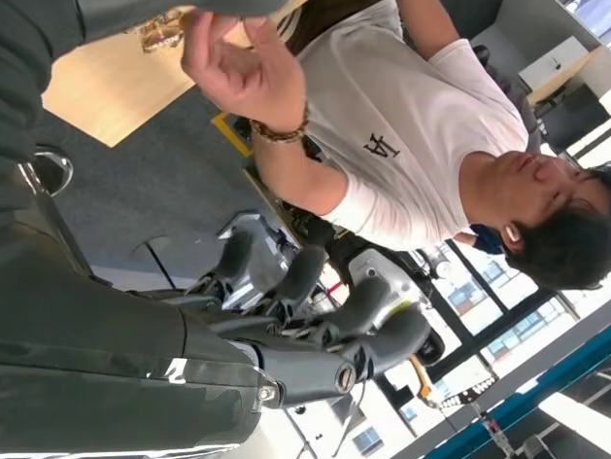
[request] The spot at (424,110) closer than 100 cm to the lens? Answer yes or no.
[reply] Yes
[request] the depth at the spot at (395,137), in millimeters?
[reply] About 764 mm.
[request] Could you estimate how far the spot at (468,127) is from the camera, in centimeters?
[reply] About 75.5 cm.
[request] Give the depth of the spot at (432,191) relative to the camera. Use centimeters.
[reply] The depth is 75.8 cm.
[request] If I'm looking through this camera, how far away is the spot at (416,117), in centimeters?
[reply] The depth is 75.3 cm.
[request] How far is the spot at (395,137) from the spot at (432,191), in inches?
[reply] Just about 4.7 in.
